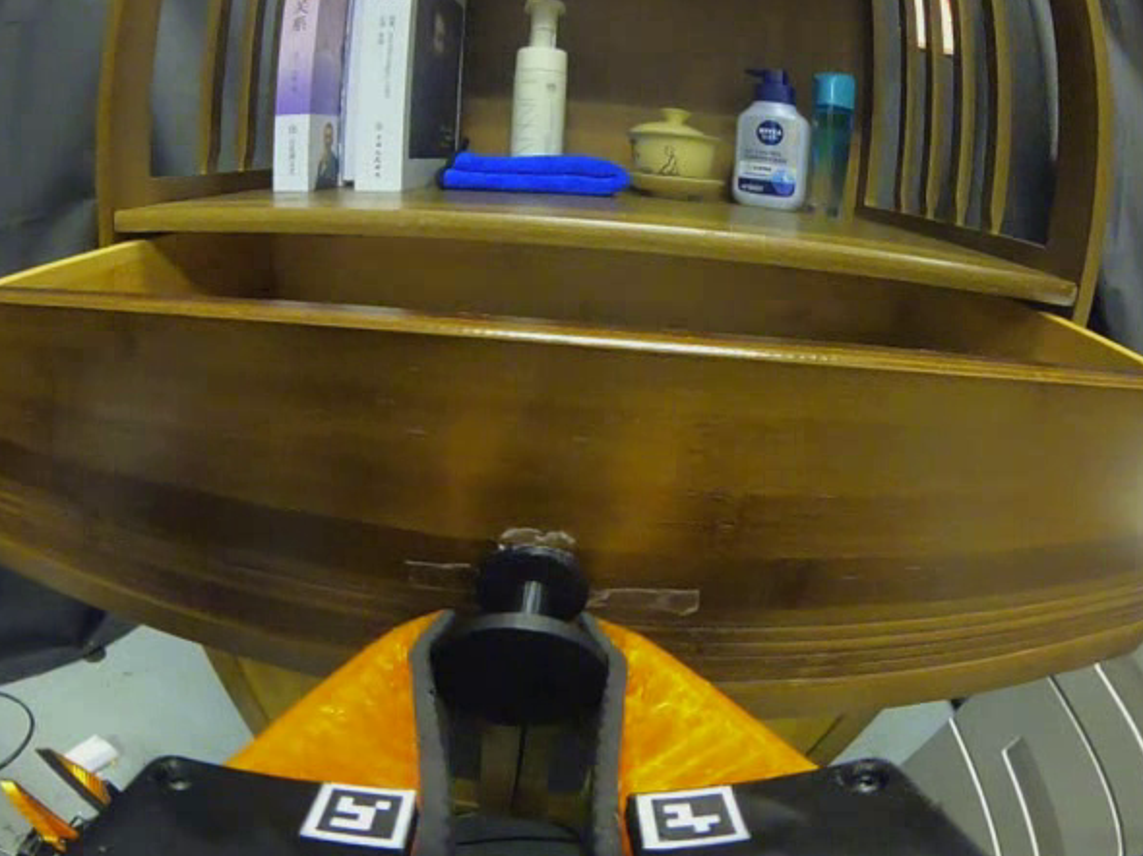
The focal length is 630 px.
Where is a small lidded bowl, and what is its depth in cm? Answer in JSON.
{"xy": [675, 150], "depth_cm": 46.5}
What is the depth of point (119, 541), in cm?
16.3
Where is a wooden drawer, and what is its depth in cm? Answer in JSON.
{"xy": [558, 463], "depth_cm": 13.9}
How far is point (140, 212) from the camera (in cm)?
30.2
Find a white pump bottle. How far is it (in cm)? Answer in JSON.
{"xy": [541, 82], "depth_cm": 47.0}
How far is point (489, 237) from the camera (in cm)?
27.6
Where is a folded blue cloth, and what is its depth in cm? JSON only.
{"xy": [533, 173], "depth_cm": 44.5}
